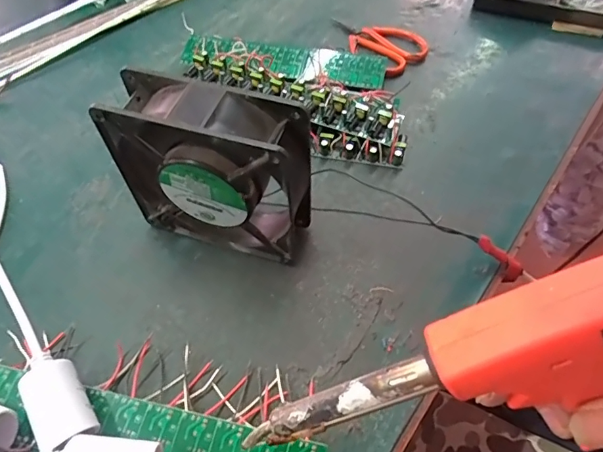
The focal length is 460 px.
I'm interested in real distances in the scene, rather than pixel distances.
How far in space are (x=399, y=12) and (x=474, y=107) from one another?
0.175 metres

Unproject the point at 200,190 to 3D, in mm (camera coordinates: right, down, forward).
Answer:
(-64, -23, 287)

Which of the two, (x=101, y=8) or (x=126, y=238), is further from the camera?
(x=101, y=8)

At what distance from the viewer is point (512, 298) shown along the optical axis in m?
0.179

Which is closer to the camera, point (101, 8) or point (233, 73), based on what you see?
point (233, 73)

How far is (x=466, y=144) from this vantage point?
1.309 ft

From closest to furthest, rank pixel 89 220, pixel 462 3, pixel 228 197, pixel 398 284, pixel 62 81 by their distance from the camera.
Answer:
1. pixel 228 197
2. pixel 398 284
3. pixel 89 220
4. pixel 62 81
5. pixel 462 3

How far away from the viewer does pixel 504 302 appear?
0.591 ft

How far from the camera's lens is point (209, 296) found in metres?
0.316

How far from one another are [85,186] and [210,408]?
0.219 meters

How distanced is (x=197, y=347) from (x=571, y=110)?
1.302 feet

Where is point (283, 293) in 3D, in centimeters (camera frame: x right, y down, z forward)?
(-1.3, 4.7, 31.8)

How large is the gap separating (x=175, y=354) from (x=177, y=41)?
356mm

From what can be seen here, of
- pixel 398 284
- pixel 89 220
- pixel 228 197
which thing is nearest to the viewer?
pixel 228 197

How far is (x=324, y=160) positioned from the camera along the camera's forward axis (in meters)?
0.396

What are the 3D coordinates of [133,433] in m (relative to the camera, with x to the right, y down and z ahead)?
(-0.092, 0.114, 0.250)

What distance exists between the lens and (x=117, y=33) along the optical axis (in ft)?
1.656

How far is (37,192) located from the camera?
0.374 meters

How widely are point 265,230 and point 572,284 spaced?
21.0 centimetres

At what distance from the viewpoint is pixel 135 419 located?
254 millimetres

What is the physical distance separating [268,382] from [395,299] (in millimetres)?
103

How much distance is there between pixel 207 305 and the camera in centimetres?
31.2

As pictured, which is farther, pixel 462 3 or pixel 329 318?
pixel 462 3
